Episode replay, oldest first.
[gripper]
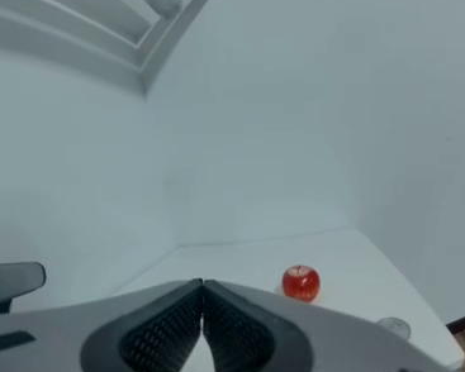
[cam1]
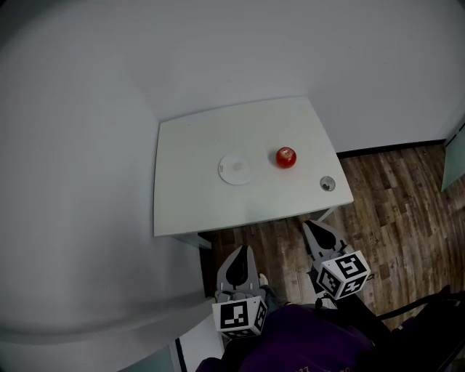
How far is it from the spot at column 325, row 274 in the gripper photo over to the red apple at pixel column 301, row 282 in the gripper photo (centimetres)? Around 14.4 centimeters.
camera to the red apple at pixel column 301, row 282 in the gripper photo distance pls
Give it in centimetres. Around 36.7 centimeters.
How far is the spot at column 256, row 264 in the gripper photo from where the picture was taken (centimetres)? Around 59.6 centimeters.
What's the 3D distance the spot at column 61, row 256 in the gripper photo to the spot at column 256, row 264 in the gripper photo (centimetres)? Around 59.6 centimeters.
